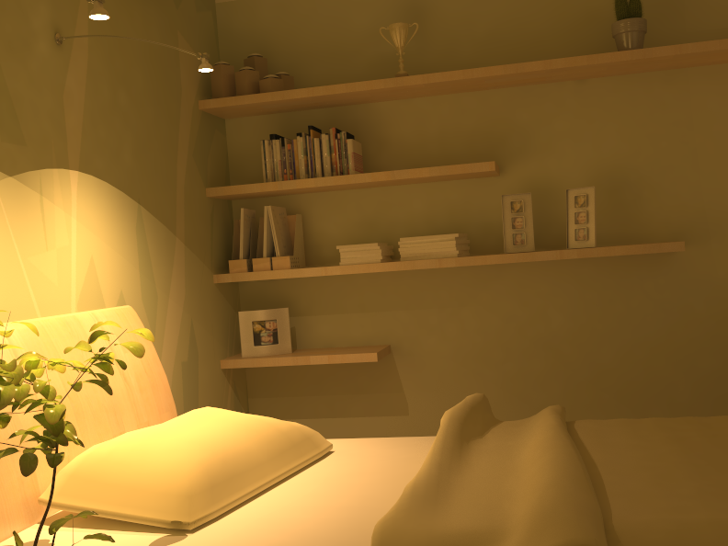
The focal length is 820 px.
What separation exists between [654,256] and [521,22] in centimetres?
123

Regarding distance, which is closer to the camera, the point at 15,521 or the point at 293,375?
the point at 15,521

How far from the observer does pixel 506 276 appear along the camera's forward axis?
3796 millimetres

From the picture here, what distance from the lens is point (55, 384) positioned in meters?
2.35

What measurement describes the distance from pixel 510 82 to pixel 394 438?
177cm

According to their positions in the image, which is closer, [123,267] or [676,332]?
[123,267]

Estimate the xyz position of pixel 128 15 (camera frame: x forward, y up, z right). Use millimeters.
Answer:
(3220, 994, -909)

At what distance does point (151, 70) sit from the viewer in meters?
3.37

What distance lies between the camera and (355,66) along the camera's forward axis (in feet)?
12.9

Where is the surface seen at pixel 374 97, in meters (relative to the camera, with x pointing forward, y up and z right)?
(3.80, 0.81, 0.05)

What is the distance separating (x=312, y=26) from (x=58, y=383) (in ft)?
7.50

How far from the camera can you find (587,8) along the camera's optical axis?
367 cm

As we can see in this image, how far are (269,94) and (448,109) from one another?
83cm

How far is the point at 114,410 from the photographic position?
2.57 meters

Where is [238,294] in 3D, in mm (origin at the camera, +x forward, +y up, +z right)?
(4092, -109, -625)

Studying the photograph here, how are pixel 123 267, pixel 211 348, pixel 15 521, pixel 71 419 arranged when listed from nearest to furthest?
pixel 15 521 → pixel 71 419 → pixel 123 267 → pixel 211 348

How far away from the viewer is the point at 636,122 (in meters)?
3.64

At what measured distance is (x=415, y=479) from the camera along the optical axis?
1.96 m

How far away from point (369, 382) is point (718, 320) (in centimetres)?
163

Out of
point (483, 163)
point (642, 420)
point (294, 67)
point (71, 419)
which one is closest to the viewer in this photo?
point (71, 419)

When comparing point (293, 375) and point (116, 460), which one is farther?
point (293, 375)

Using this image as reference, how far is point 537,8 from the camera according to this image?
147 inches

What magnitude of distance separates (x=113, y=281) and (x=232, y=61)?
1.56m
